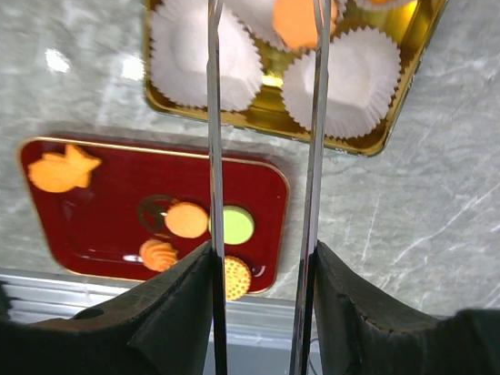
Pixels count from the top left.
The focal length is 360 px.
distance camera the red tray near (97,225)
[centimetres] Leave out the unit.
37.1
In this image, is the orange fish near (56,172) less than 50 centimetres from the tips of the fingers? Return a boolean.
True
Am I, at my fingertips, closer than 40 centimetres to the orange swirl near (157,254)? Return a boolean.
True
